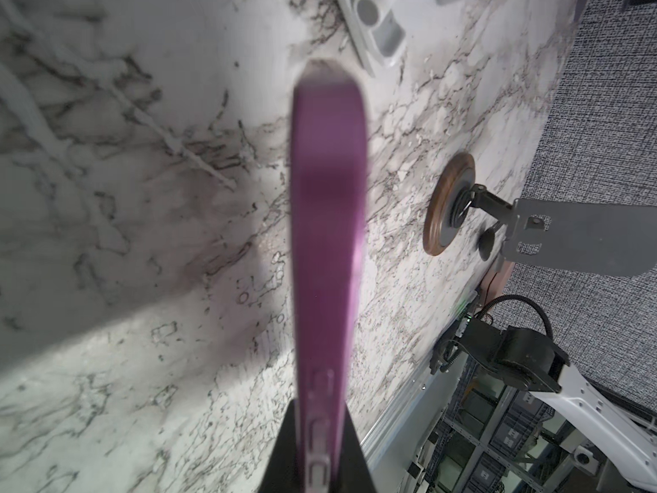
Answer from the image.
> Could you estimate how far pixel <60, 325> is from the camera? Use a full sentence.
The distance from the camera to pixel <60, 325> is 7.4 centimetres.
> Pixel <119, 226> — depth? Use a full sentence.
Along the camera's viewing axis, pixel <119, 226> is 7.8 centimetres out.
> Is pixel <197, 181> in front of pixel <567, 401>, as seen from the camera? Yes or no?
Yes
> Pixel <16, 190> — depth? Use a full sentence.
The camera is separated from pixel <16, 190> by 6.0 centimetres.
